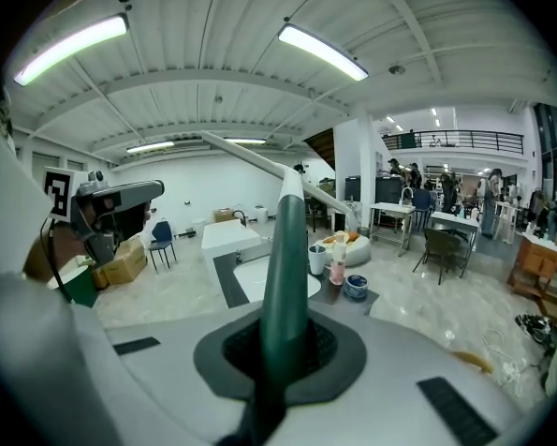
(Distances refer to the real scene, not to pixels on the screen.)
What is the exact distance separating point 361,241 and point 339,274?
183.5cm

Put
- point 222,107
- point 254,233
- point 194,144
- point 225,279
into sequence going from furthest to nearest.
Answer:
point 194,144, point 222,107, point 254,233, point 225,279

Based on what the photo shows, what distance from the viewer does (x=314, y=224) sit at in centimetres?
358.6

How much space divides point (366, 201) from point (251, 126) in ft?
10.69

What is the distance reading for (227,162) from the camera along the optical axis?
449.1 centimetres

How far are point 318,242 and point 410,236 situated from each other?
1.80 meters

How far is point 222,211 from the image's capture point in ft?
14.23

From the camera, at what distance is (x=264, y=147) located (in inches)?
185.82

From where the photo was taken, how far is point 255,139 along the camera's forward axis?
353.7 centimetres

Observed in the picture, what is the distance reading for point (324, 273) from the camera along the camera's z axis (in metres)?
0.64

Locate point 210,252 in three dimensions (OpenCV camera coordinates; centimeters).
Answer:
(-84.7, 36.0, 164.1)

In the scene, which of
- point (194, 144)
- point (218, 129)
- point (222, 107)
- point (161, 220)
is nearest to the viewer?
point (222, 107)

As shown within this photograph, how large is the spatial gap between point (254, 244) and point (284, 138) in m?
3.98

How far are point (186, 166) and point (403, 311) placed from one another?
19.100 feet

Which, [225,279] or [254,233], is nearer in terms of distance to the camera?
[225,279]

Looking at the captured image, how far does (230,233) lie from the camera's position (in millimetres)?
2136

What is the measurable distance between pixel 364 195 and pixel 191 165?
4.94m

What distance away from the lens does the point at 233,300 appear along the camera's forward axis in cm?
51.5

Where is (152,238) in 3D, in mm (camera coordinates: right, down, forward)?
(-4081, 460, 3712)

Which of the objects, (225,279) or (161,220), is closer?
(225,279)

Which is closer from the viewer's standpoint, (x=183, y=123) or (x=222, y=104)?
(x=222, y=104)

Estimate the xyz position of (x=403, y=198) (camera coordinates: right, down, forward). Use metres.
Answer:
(2.221, -0.467, 2.016)

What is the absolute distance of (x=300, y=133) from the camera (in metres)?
3.84
